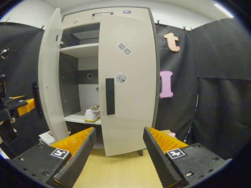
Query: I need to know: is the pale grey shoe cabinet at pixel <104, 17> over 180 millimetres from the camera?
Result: Yep
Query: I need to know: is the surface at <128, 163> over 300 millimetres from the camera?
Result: Yep
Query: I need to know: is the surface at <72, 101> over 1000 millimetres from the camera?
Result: Nope
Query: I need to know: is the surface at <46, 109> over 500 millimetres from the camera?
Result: Nope
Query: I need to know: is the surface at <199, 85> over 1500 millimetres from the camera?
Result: Nope
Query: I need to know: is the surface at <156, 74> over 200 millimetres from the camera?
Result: Yep
